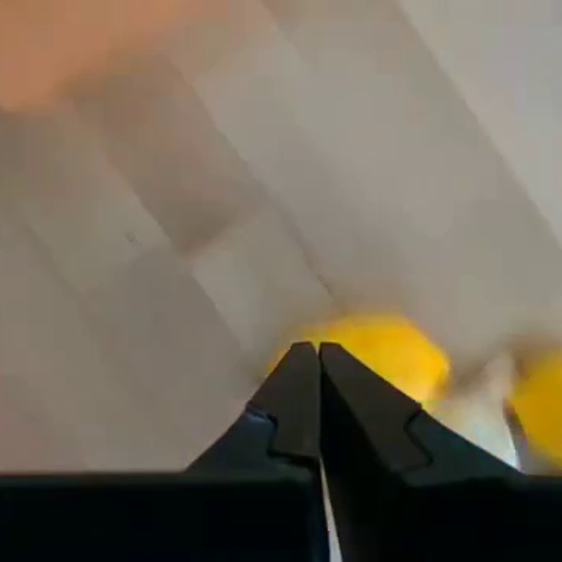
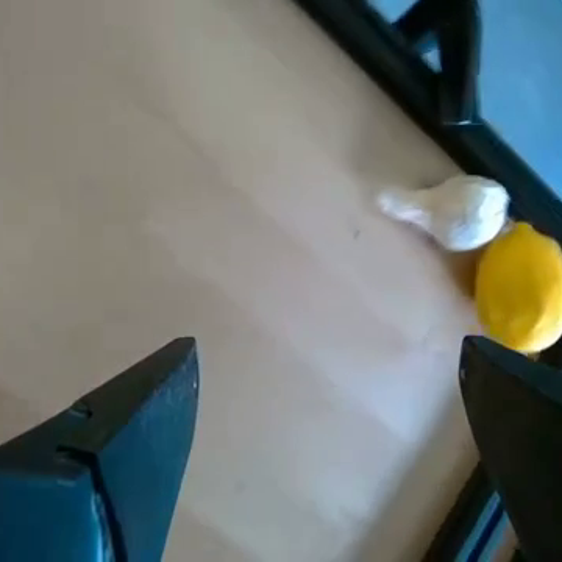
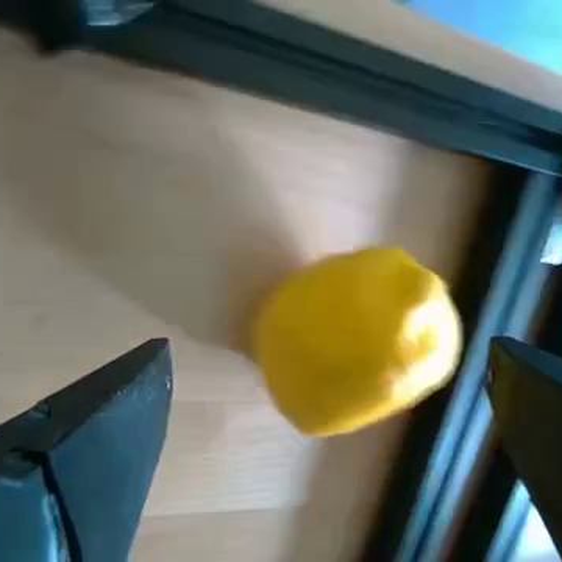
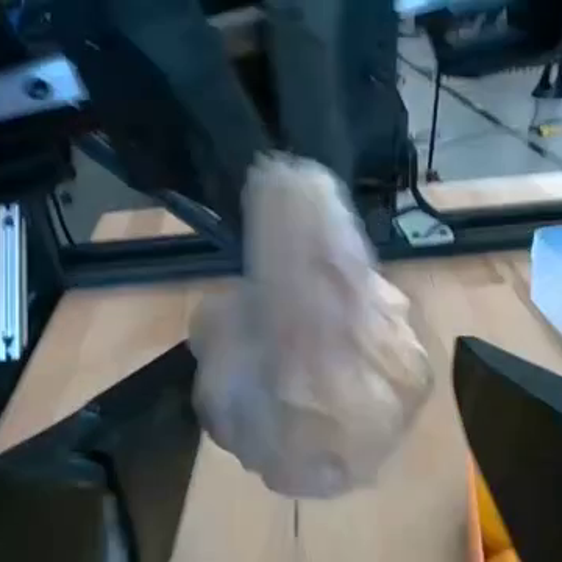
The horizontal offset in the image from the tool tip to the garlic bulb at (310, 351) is 0.5 cm left.
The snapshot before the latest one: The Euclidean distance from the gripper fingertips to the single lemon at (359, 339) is 2.2 cm.
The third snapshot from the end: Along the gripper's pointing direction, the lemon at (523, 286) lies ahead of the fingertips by 15.9 cm.
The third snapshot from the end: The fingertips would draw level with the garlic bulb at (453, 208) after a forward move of 16.9 cm.
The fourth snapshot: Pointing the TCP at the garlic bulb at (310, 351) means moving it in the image up.
